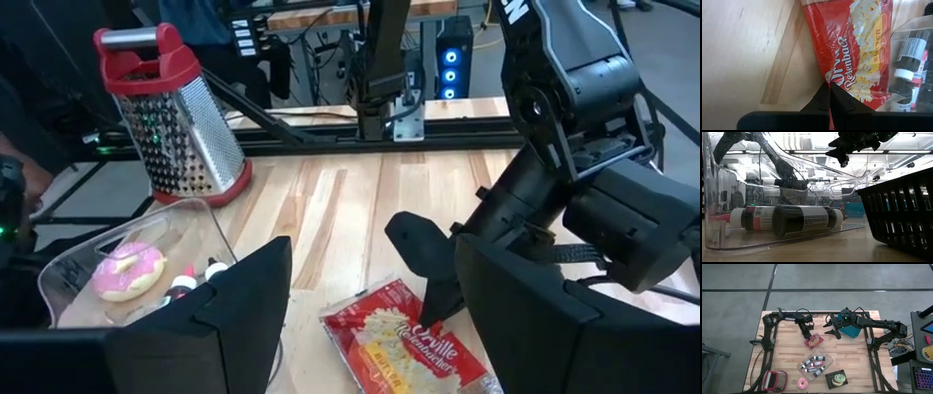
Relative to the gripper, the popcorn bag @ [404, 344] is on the right.
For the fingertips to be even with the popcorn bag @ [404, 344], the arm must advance 0.179 m.
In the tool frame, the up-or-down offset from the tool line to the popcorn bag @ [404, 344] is 0.206 m down.
